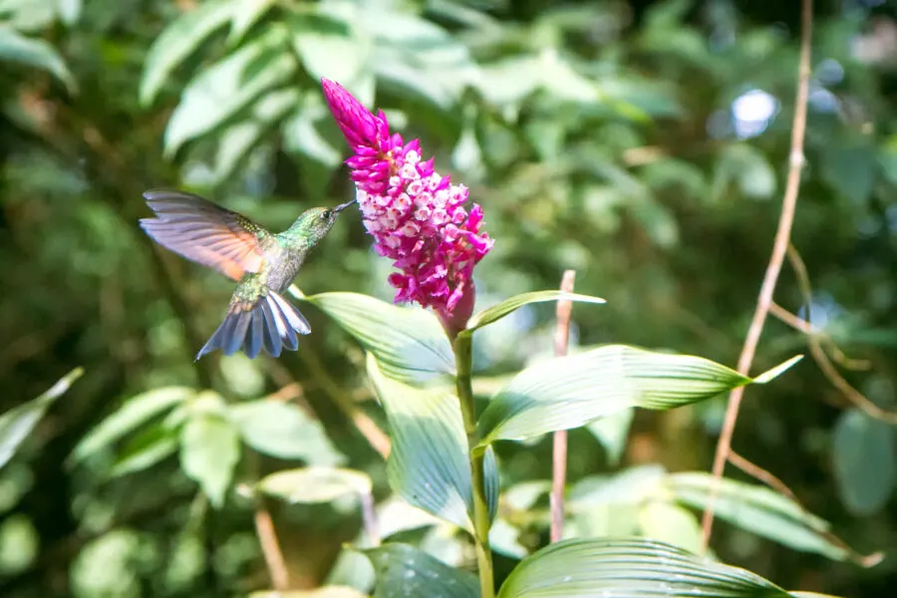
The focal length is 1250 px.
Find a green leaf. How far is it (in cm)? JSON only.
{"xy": [601, 390], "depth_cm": 46.5}
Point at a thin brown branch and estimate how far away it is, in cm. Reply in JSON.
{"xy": [561, 434], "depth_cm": 57.2}
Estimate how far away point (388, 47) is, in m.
0.736
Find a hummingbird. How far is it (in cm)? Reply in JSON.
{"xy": [242, 265], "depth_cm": 48.2}
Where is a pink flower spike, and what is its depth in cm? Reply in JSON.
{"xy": [412, 212], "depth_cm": 44.0}
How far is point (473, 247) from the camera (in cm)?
45.4
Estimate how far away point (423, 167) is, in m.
0.444
